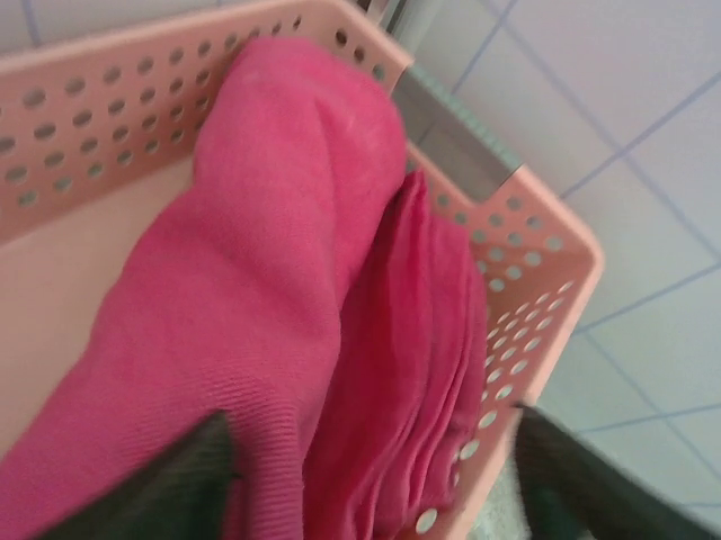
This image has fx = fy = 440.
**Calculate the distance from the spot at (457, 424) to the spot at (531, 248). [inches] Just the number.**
3.8

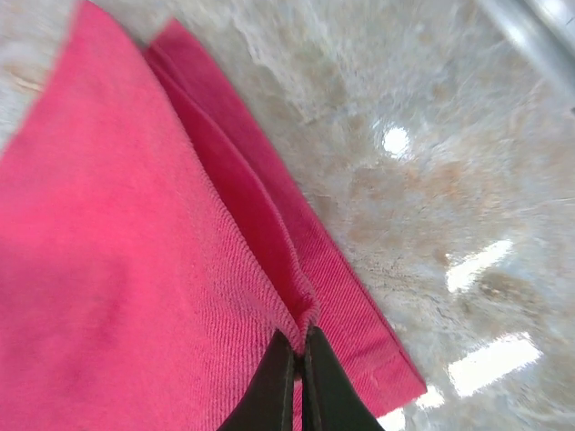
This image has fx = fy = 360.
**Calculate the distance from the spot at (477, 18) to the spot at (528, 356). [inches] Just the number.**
5.5

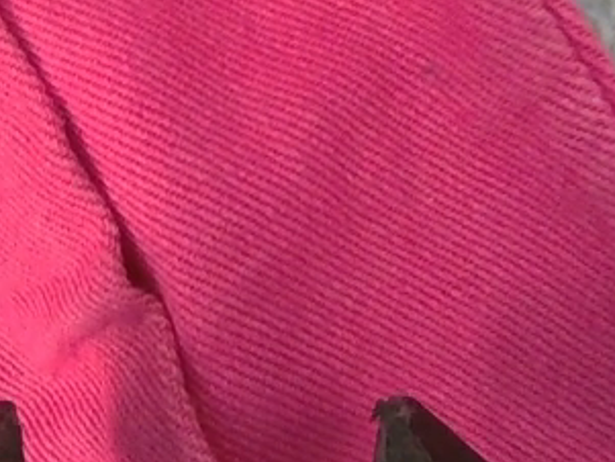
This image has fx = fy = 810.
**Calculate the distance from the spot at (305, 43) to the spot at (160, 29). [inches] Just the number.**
0.8

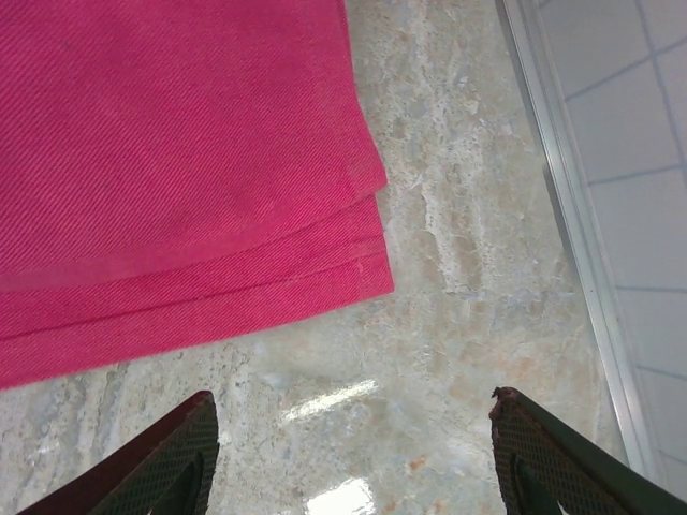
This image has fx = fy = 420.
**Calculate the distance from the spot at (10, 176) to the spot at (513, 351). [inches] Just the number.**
9.6

